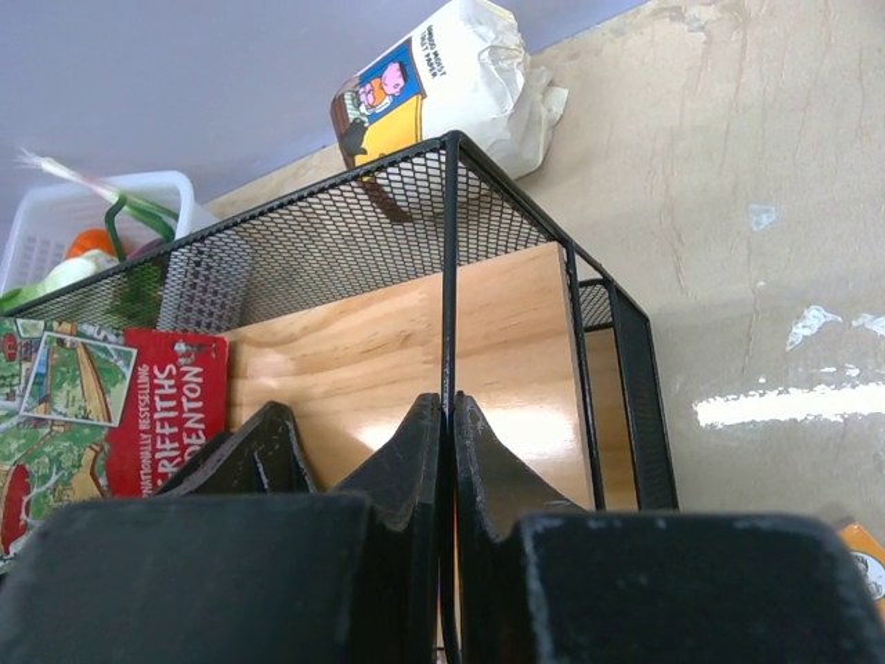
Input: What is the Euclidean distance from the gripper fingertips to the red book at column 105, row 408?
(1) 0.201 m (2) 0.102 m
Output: (1) 0.201 m
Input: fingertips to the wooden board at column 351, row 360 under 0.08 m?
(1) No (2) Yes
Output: (1) No
